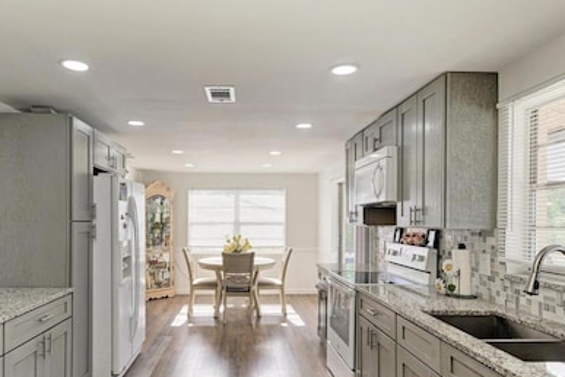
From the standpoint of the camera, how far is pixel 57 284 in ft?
9.12

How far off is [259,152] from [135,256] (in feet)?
7.40

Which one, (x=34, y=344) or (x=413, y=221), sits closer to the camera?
(x=34, y=344)

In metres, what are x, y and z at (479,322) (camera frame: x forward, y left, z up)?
(2.27, -1.02, -0.71)

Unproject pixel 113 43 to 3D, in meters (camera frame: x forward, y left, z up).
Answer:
(2.05, 0.84, 0.71)

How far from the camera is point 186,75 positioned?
2.51 meters

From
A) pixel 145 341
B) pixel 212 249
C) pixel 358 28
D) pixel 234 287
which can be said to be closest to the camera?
pixel 358 28

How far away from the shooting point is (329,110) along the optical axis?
3.42 metres

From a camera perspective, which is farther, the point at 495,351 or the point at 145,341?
the point at 145,341

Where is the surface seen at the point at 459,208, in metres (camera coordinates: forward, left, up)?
(2.61, -1.03, -0.13)

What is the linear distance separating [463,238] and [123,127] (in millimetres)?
3015

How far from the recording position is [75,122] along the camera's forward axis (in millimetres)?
2941

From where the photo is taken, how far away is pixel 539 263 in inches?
72.2

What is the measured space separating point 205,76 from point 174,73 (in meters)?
0.18

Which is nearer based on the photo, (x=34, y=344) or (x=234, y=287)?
(x=34, y=344)

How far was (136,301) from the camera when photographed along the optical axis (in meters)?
3.72

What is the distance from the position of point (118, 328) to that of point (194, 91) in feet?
6.41

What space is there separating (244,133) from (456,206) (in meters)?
2.24

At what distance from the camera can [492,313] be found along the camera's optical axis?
7.41ft

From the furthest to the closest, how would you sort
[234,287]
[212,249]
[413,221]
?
1. [212,249]
2. [234,287]
3. [413,221]

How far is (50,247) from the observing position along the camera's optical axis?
2785mm

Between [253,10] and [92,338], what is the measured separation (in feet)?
8.93

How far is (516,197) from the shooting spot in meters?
2.53
